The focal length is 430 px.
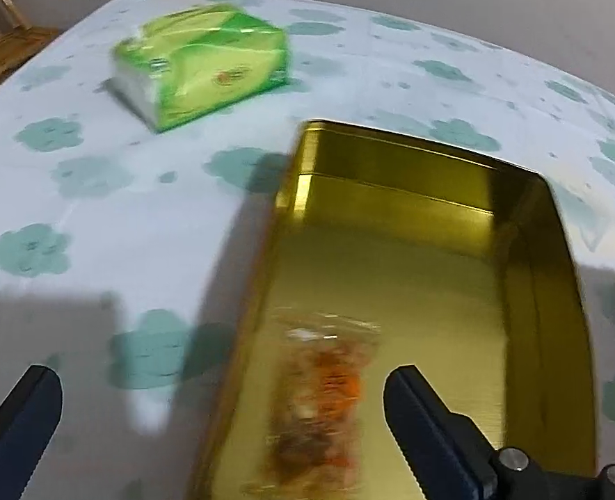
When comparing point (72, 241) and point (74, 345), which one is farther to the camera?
point (72, 241)

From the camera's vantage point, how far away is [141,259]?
0.241 meters

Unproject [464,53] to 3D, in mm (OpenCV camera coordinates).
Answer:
(207, -241, 474)

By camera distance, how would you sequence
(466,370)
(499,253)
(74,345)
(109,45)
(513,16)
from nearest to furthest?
(74,345)
(466,370)
(499,253)
(109,45)
(513,16)

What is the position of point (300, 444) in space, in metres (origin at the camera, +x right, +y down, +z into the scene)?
(0.000, 0.082, 0.170)

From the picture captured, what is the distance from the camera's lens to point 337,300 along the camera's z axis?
24.0 cm

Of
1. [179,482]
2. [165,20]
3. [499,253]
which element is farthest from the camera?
[165,20]

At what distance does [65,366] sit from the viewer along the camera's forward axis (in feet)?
0.635

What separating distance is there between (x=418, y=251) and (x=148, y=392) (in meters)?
0.181

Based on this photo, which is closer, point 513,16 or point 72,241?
point 72,241

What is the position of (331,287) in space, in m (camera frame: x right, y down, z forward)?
(0.014, 0.021, 0.245)

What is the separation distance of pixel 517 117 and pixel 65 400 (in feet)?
1.503

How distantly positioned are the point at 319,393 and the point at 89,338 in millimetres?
126

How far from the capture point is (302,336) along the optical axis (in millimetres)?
204

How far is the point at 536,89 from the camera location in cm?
44.8

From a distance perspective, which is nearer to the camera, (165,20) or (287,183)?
(287,183)

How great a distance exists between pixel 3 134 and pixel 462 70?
48.1cm

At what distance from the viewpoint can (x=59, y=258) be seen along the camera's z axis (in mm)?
234

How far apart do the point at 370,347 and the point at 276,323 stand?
0.051 meters

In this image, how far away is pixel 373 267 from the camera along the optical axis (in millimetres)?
258

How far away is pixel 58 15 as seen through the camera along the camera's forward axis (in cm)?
116.4

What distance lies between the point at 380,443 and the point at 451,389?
50mm

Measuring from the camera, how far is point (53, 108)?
32.8cm
